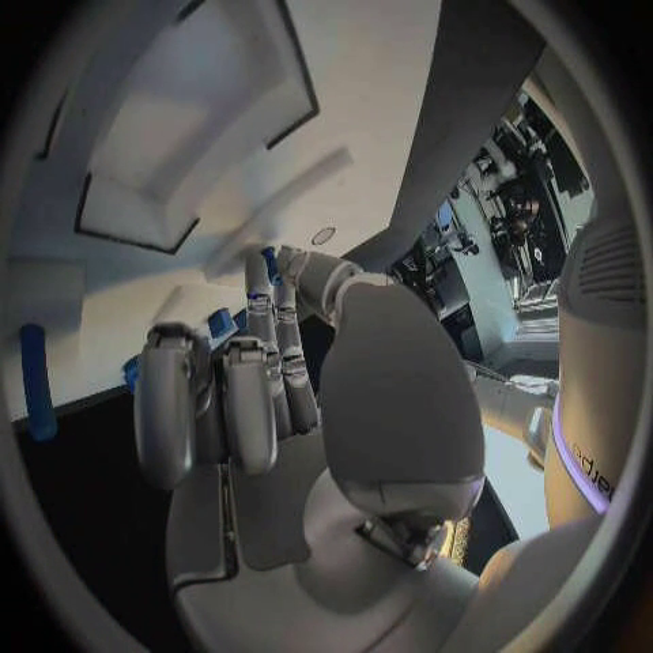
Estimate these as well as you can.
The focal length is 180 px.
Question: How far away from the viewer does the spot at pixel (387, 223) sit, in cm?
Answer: Estimated at 21.8 cm.

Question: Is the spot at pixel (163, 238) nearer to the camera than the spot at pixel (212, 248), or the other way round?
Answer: The spot at pixel (163, 238) is nearer.

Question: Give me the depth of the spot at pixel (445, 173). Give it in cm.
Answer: Its depth is about 15.6 cm.

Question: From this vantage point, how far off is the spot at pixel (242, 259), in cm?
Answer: Depth: 12.1 cm.

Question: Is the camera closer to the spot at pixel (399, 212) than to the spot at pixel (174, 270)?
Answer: Nope

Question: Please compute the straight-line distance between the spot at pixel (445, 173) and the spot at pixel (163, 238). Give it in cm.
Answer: roughly 25.5 cm

